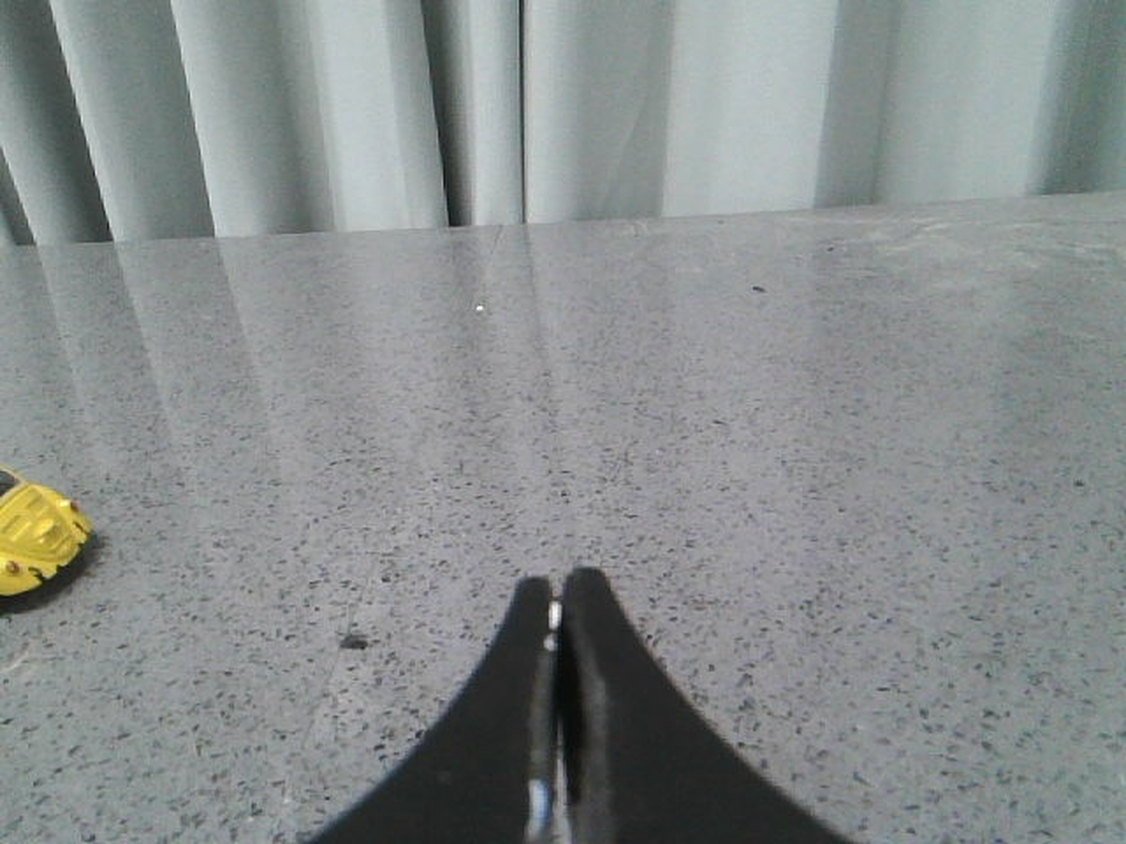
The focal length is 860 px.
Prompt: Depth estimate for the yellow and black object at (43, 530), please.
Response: 26.9 cm

